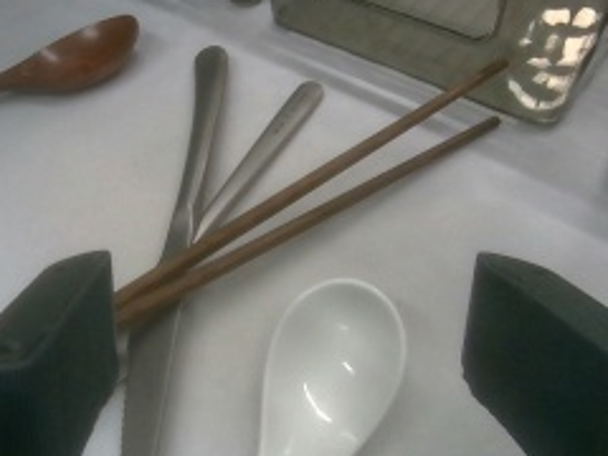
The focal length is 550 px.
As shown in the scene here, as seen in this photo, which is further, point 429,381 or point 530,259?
point 530,259

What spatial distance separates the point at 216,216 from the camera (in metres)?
0.221

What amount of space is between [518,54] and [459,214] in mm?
64

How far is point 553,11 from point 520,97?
3.9 cm

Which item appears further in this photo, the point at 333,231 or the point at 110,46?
the point at 110,46

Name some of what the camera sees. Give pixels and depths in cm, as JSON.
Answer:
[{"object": "white spoon", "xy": [325, 388], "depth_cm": 17.2}]

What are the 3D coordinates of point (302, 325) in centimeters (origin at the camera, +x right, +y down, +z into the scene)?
(-0.1, 3.2, 17.9)

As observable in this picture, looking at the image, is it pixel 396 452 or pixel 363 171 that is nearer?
pixel 396 452

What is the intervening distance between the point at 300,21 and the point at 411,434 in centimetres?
20.1

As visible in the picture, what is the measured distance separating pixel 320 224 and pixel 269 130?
0.055 meters

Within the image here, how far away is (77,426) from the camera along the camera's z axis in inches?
2.93

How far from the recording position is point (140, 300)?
0.187 m

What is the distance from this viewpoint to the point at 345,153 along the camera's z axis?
0.236 meters

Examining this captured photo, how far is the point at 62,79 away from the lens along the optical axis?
26.6 cm

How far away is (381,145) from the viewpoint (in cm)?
24.0

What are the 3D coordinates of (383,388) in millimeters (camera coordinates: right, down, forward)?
(24, 49, 170)

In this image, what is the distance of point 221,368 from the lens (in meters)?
0.189

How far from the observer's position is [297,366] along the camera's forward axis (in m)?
0.175
